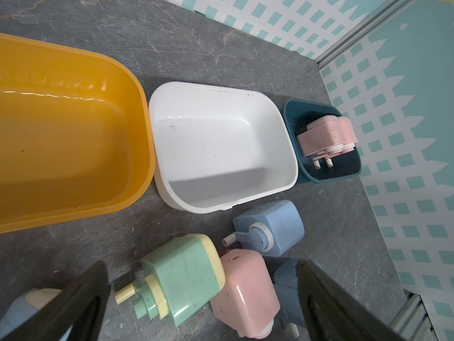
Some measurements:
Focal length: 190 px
Compared with the fingertips, the green sharpener @ (184,272) sits off to the side by 1.4 centimetres to the left.
Measured from the fingertips in the gripper frame, the yellow bin @ (143,112) lies 6.4 centimetres to the left, 4.0 centimetres up and 15.4 centimetres forward.
Only counting the approach direction, the green sharpener @ (184,272) is forward of the fingertip plane by 5.1 centimetres.
